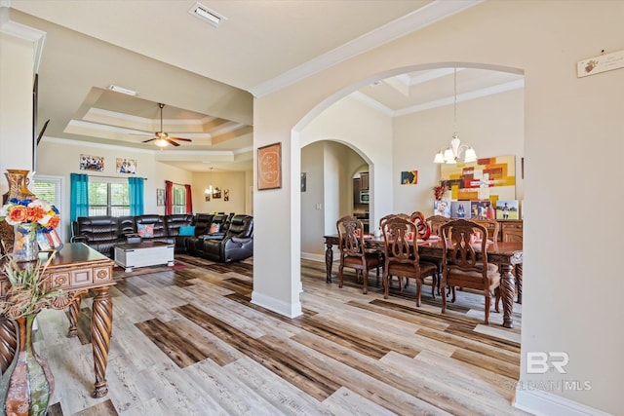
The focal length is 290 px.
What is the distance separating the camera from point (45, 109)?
15.1 feet

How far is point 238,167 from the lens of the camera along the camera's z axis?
9773 millimetres

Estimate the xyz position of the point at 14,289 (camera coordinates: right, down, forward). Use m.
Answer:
(-1.45, 0.40, 1.40)

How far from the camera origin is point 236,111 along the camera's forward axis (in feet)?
16.1

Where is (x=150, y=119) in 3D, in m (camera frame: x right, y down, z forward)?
(-3.82, -2.10, 6.79)

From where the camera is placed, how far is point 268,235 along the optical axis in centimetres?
345

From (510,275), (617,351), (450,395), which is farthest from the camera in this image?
(510,275)

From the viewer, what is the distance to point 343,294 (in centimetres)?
390

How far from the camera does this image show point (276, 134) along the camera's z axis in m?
3.36

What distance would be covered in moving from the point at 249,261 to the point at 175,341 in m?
3.71

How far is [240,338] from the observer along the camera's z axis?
8.59 feet

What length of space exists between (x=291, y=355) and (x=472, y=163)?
4446 millimetres

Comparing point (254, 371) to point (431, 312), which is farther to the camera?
point (431, 312)

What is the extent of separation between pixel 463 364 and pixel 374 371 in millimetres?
693

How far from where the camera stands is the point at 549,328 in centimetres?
163

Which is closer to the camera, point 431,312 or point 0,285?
point 0,285

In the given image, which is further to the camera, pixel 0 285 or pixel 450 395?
pixel 450 395

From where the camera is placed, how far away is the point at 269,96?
346 cm

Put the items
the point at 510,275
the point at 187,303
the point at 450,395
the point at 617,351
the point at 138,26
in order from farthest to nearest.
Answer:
the point at 187,303 → the point at 510,275 → the point at 138,26 → the point at 450,395 → the point at 617,351

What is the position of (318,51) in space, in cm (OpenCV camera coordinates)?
(6, -147, 268)

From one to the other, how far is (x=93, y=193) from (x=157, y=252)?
3.38m

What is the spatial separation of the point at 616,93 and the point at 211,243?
6339 millimetres

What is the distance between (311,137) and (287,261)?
1.95m
